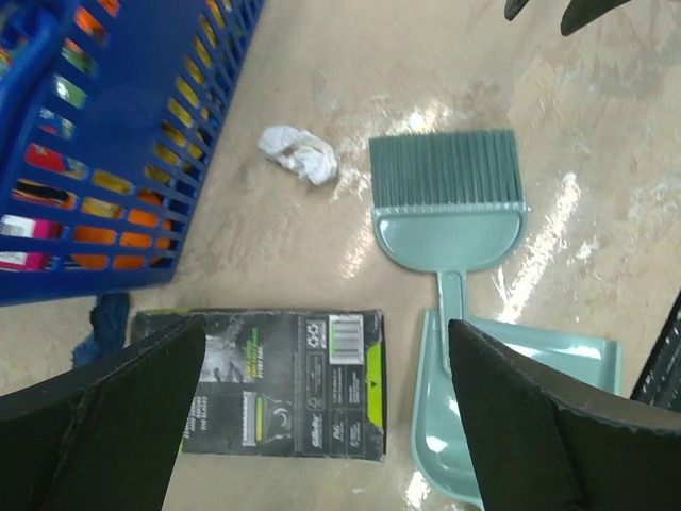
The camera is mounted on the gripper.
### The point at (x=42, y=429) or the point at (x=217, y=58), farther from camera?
The point at (x=217, y=58).

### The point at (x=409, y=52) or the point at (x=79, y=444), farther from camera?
The point at (x=409, y=52).

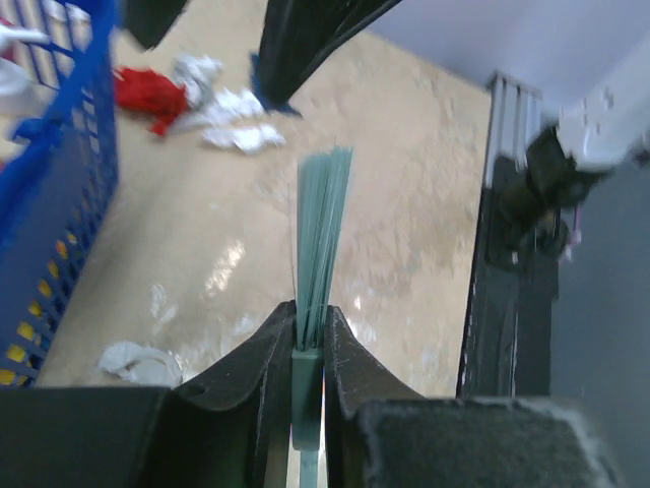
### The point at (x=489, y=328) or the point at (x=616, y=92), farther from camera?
The point at (x=489, y=328).

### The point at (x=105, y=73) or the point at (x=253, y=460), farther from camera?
The point at (x=105, y=73).

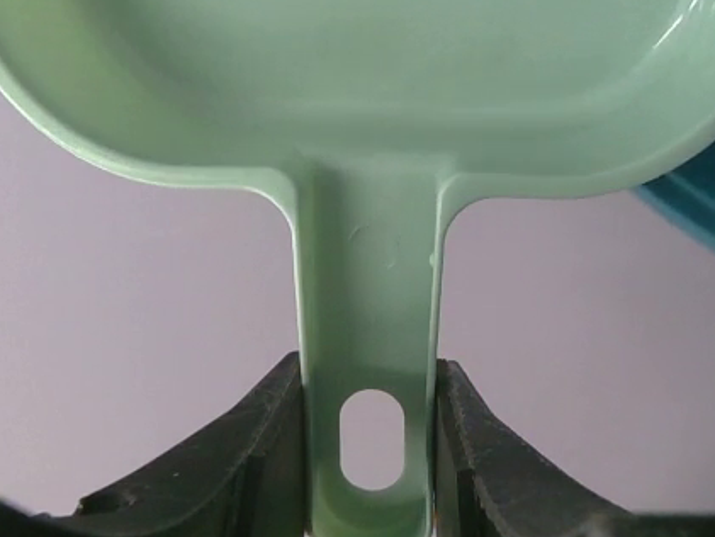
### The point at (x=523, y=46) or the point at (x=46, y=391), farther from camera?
The point at (x=46, y=391).

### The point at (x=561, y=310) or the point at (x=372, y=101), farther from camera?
The point at (x=561, y=310).

